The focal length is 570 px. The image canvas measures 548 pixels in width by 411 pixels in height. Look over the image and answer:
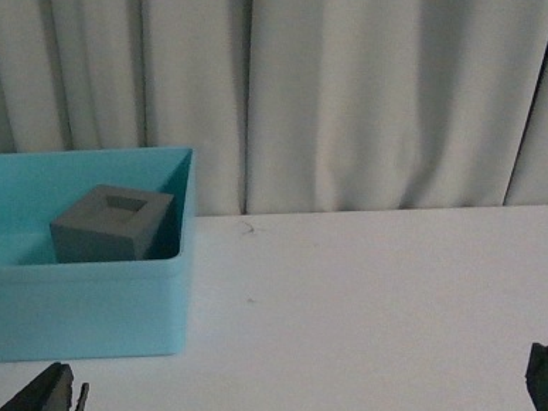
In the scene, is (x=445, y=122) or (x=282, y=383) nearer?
(x=282, y=383)

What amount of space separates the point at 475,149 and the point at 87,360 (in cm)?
49.5

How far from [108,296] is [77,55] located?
281 mm

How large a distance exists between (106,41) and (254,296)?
0.300 meters

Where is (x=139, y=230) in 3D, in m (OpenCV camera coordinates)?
(-0.122, 0.023, 0.503)

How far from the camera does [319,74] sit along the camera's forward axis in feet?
2.020

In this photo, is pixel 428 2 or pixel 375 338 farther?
pixel 428 2

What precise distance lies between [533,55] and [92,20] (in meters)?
0.456

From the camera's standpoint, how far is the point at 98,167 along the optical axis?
2.056 ft

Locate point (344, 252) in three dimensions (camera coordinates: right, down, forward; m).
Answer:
(0.078, 0.054, 0.635)

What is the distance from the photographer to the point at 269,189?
69.4 cm

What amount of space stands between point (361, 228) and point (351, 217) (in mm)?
30

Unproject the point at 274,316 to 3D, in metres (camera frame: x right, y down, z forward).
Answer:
(0.000, 0.106, 0.533)

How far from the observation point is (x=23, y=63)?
57.9cm

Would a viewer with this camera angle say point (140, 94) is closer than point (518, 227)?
Yes

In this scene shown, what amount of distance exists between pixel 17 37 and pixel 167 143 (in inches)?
7.42

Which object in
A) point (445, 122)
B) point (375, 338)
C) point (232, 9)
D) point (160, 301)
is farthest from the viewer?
point (445, 122)

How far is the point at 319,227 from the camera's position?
0.687 metres

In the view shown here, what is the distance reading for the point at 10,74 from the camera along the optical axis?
578 millimetres

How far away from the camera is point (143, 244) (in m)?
0.509

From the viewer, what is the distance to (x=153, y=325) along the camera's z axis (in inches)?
18.03

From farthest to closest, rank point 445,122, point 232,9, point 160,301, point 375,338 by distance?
point 445,122 > point 232,9 > point 375,338 > point 160,301

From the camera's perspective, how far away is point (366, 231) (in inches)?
26.69
